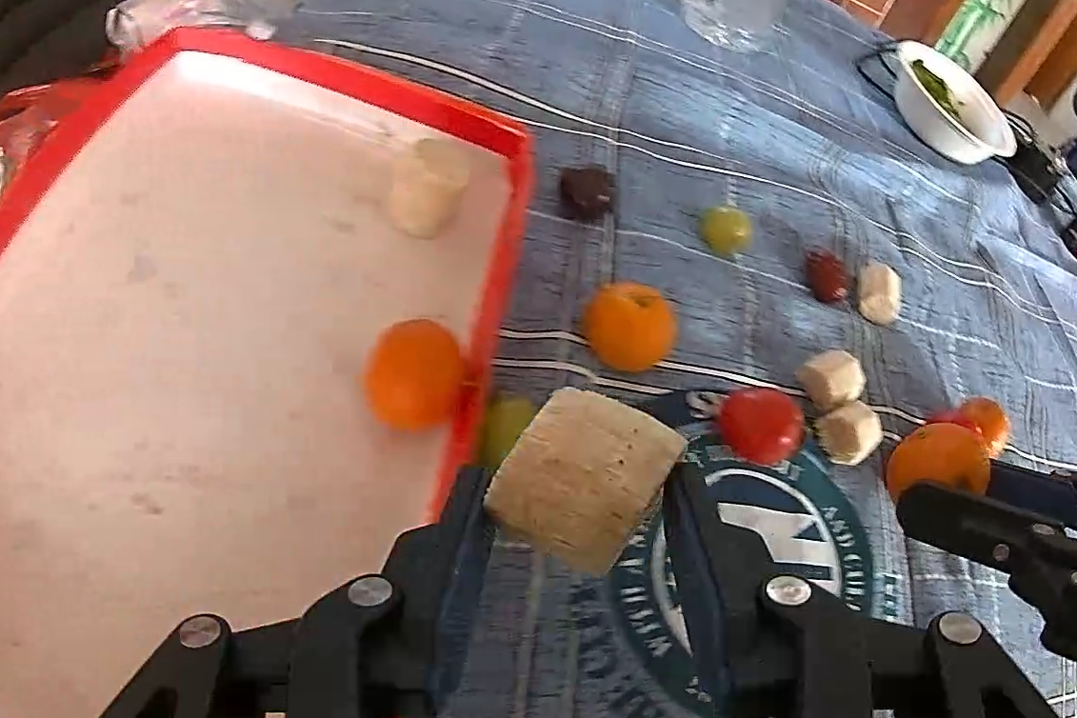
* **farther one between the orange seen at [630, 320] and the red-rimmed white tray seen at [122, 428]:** orange
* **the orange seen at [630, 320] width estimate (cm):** 3.6
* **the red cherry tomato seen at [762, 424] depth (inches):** 8.5
